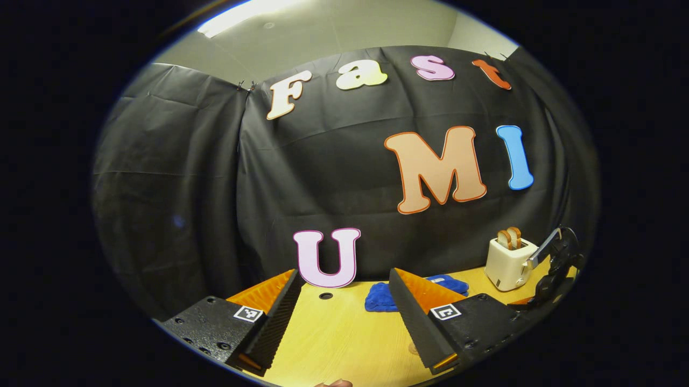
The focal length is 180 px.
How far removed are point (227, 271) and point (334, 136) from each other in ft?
2.861

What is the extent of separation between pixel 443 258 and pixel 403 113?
654mm

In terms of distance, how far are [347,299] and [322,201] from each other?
43.3 centimetres

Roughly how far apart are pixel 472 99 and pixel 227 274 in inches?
57.53

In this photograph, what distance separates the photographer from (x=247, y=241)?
0.743m

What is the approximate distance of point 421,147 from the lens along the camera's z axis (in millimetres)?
532

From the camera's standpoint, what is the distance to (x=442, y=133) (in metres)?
0.520

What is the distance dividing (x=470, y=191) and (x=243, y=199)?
0.977 meters

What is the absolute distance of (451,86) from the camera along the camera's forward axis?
495 mm

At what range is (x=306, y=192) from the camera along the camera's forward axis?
684 mm

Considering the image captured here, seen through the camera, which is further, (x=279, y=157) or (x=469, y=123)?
(x=279, y=157)

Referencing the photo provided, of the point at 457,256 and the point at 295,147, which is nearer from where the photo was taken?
the point at 457,256

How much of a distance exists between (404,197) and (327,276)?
44.9cm

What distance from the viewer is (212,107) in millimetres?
671

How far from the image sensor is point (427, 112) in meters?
0.534

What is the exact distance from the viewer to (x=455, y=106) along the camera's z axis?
499 millimetres

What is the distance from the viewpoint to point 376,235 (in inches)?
23.69

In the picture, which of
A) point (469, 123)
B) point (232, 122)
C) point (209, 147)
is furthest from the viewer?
point (232, 122)

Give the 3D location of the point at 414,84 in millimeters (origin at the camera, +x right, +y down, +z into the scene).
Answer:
(303, -553, 553)

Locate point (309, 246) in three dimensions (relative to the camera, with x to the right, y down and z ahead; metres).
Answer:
(-0.139, 0.230, 0.653)

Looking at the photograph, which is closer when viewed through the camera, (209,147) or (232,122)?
(209,147)

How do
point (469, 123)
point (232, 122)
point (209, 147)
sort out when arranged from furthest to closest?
point (232, 122)
point (209, 147)
point (469, 123)

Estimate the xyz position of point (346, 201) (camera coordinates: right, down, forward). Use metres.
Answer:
(0.009, 0.020, 0.628)
